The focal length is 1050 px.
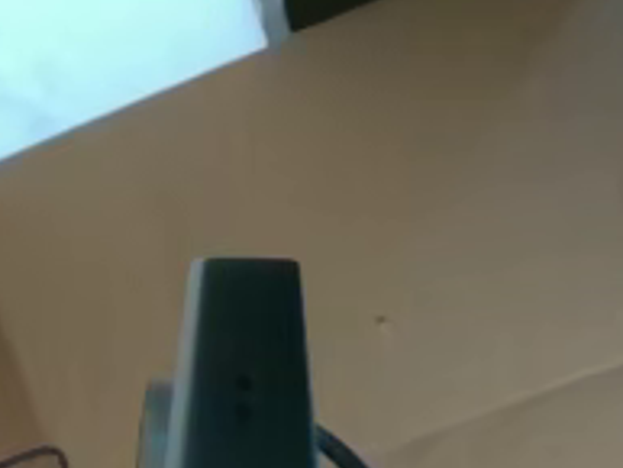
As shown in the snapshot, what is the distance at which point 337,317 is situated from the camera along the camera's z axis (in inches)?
40.40

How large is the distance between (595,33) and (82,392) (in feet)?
1.981

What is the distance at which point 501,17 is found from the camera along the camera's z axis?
3.388 feet

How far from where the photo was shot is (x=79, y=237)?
1.052 metres

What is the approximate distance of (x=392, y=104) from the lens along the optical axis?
1.035 m

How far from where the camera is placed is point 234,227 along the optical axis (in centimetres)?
104.0

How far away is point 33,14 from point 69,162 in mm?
336

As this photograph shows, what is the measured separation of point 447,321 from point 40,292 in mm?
407

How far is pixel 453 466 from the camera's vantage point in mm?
1008

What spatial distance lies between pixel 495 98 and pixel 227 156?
262 mm

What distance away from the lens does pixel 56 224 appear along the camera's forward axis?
105.5 cm

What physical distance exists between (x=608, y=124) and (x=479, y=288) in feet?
0.634

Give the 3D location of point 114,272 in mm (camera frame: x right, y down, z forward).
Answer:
(-200, 40, 1046)

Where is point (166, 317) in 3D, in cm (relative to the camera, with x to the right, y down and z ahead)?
(-14.7, 8.4, 103.9)

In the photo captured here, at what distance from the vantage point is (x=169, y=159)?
41.34 inches

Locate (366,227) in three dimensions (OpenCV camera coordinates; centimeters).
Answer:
(5.0, -0.5, 102.9)

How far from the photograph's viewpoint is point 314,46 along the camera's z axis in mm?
1046

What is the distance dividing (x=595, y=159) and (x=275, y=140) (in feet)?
0.989
